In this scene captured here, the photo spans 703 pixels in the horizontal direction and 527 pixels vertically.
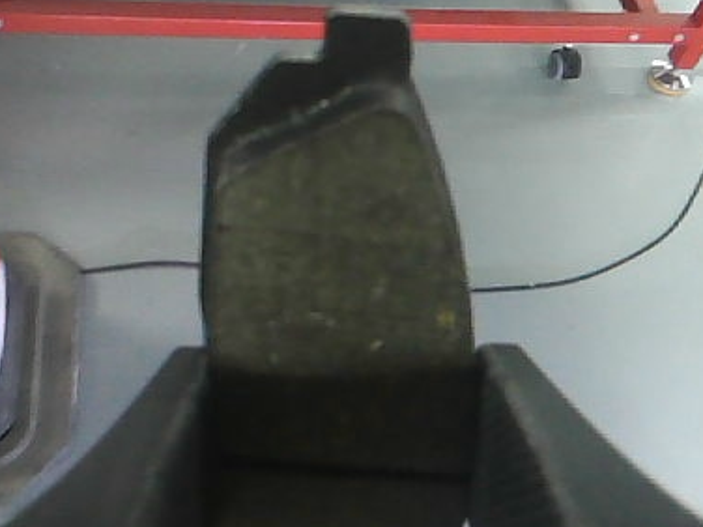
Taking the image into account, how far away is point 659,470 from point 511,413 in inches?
49.81

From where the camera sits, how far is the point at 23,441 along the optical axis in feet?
3.669

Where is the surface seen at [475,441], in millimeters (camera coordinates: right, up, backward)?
(15, -22, -117)

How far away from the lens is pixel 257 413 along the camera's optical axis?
117 millimetres

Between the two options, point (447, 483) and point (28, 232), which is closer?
point (447, 483)

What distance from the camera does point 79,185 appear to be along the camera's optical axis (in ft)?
4.555

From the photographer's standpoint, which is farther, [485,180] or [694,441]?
[485,180]

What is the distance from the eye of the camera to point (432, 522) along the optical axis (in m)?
0.123

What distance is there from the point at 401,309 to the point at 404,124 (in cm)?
2.3

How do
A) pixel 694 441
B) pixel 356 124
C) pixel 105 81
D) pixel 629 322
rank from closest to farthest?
pixel 356 124, pixel 694 441, pixel 629 322, pixel 105 81

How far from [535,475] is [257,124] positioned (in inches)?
2.04

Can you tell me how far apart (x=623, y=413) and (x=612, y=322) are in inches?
5.91

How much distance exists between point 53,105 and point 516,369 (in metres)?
1.472

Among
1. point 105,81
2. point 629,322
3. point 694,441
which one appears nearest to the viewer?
point 694,441

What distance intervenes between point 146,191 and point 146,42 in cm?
33.8

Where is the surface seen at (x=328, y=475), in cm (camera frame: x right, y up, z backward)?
(-0.3, -2.7, -11.9)

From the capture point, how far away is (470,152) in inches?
60.99

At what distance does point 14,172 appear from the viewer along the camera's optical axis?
54.47 inches

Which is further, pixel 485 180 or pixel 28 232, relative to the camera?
pixel 485 180

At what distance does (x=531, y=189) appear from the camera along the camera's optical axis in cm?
152.7

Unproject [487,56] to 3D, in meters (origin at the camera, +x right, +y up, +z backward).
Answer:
(0.251, 0.383, -1.683)

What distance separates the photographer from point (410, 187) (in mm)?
110

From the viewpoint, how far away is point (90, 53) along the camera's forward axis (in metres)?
1.547
